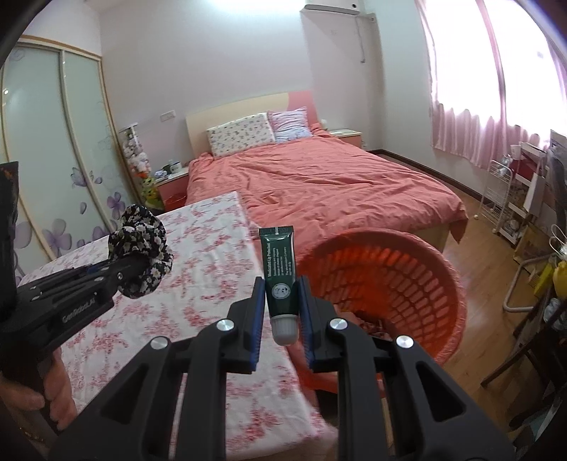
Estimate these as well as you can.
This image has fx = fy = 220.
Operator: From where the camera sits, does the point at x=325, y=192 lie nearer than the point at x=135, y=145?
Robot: Yes
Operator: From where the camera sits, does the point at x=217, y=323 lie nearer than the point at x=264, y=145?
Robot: Yes
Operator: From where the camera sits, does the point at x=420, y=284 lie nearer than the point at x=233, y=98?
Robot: Yes
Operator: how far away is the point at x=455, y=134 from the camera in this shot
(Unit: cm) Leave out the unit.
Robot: 160
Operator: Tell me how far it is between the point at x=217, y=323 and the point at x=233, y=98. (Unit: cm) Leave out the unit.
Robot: 259
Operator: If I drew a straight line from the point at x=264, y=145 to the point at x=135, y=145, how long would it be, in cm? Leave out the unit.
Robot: 144
